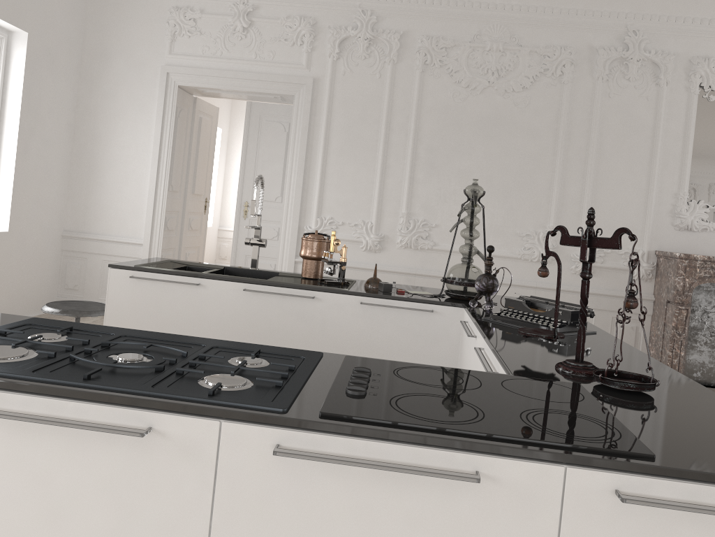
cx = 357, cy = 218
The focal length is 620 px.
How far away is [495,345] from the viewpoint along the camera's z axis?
2.10 meters

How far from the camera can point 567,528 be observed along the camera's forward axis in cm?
110

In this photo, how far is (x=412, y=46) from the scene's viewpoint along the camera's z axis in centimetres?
608

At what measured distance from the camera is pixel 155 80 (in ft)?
20.7

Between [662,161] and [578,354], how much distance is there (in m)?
4.75

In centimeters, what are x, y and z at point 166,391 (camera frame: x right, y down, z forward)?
(-38, 34, 121)

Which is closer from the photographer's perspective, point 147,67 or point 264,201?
point 147,67

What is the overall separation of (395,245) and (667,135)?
2.79 metres

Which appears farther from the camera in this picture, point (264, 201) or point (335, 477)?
point (264, 201)

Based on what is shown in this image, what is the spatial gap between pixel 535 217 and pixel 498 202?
0.39 m

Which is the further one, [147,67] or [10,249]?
[147,67]

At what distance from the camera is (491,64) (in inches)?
236

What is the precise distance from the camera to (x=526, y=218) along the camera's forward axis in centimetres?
599

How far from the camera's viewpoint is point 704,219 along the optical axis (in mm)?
5825

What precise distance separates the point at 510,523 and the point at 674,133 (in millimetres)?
5665

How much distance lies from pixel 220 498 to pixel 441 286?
197 inches

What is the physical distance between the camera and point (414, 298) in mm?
3154

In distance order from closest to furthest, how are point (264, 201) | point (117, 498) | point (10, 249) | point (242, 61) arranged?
point (117, 498)
point (10, 249)
point (242, 61)
point (264, 201)

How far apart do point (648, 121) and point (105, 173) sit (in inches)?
213

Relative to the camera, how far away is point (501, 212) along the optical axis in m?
6.01

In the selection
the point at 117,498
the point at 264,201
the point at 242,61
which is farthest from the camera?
the point at 264,201

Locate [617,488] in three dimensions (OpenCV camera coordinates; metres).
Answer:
(0.46, 0.48, 1.09)

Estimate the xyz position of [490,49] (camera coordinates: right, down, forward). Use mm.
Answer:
(1292, -1646, 5993)
